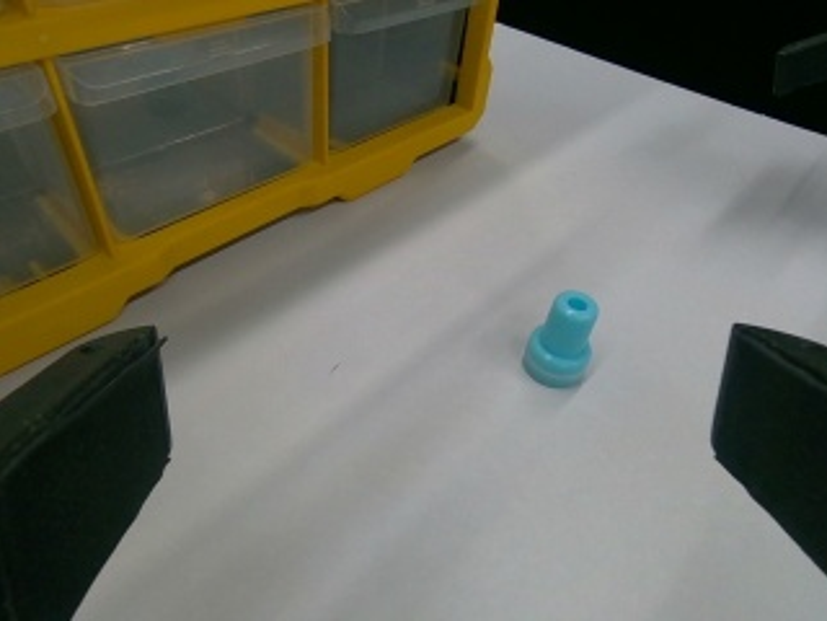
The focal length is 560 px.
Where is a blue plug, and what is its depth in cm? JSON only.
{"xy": [562, 340], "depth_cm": 22.2}
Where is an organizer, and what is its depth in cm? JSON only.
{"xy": [156, 195], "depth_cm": 24.3}
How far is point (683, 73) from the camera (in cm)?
88.2
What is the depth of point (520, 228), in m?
0.315
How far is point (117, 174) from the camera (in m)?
0.225
